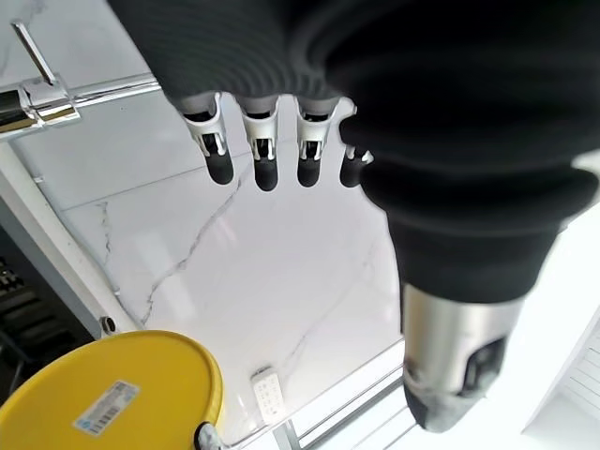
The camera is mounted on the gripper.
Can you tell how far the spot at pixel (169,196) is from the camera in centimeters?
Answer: 50.4 centimetres
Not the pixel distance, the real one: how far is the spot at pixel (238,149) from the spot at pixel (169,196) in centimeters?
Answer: 14.6 centimetres
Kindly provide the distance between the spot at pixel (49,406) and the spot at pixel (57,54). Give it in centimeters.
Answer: 40.6 centimetres
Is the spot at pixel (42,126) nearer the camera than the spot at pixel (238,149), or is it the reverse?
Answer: the spot at pixel (42,126)
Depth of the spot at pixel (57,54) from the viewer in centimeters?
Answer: 36.8 centimetres
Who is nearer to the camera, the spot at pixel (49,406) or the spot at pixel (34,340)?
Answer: the spot at pixel (49,406)
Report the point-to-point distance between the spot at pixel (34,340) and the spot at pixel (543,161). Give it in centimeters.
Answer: 46.8 centimetres
